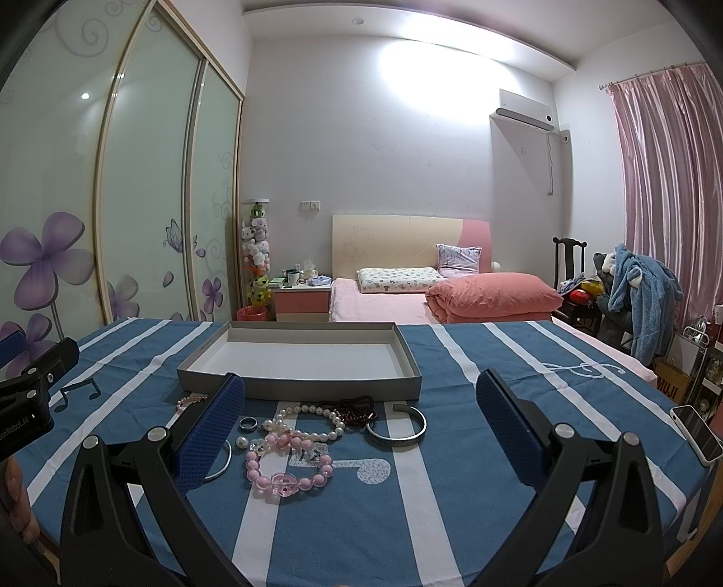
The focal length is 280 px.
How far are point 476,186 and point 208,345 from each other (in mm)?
2602

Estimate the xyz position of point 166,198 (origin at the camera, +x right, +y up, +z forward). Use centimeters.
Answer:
(-108.3, 52.3, 120.3)

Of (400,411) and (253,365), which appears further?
(253,365)

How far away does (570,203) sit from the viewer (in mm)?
2337

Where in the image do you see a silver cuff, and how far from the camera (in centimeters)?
(396,427), 27.8 centimeters

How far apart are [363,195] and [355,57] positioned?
4.831 ft

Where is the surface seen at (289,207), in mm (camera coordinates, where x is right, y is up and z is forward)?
(-622, 740, 2289)

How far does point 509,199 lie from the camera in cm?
238.9

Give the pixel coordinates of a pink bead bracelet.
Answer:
[289,470]

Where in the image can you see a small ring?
(247,422)

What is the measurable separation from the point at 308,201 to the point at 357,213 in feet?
1.45

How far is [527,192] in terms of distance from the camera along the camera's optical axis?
238.4 cm

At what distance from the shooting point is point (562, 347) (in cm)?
44.9

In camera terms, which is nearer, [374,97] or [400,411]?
[400,411]

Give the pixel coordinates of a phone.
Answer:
(696, 434)

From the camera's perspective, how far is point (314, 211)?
231.2 cm

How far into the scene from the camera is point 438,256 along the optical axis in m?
2.36

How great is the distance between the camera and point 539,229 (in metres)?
2.47

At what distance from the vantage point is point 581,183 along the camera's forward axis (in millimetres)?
2109

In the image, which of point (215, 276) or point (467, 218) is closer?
point (215, 276)

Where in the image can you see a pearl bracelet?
(307, 422)

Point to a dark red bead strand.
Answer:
[355,409]

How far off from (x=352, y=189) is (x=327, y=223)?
36.5 centimetres
